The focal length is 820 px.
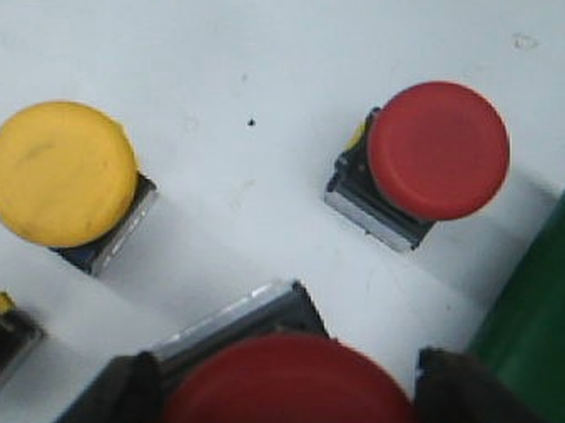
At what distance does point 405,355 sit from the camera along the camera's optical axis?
0.287m

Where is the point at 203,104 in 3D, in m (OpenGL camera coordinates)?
(-0.028, 0.038, -0.293)

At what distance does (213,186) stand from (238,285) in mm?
36

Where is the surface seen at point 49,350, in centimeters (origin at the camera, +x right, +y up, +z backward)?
(-7.8, -4.6, -27.6)

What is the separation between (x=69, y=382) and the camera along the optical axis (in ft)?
0.902

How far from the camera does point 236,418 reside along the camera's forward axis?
0.350 feet

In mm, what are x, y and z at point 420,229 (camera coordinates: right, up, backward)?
(43, -6, -257)

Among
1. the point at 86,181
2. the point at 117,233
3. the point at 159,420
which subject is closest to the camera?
the point at 159,420

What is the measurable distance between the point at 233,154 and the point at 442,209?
9.6 cm

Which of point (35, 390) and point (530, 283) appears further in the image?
point (35, 390)

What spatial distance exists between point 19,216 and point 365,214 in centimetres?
11.3

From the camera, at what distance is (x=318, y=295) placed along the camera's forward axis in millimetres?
287

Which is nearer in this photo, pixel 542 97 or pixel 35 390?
pixel 35 390

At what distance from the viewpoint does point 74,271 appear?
28.0cm

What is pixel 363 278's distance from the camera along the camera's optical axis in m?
0.290

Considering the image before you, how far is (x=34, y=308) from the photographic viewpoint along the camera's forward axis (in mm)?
277

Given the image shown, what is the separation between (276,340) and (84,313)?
0.588 feet

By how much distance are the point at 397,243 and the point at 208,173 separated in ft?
0.230

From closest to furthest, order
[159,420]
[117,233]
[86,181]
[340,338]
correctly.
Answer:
[159,420], [86,181], [117,233], [340,338]

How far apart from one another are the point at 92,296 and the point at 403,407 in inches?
7.36

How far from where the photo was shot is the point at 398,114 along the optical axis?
22.2 centimetres

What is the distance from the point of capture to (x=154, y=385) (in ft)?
0.338

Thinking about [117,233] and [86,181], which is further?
[117,233]
